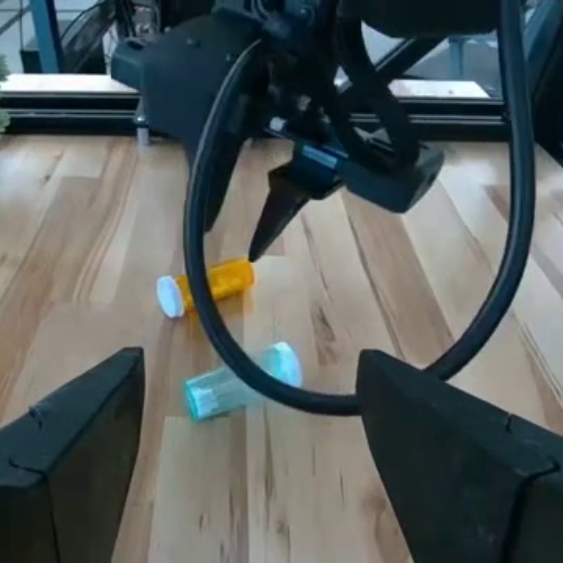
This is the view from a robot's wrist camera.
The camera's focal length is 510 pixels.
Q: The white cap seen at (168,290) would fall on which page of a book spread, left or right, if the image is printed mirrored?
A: right
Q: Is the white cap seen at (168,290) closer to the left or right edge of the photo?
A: left
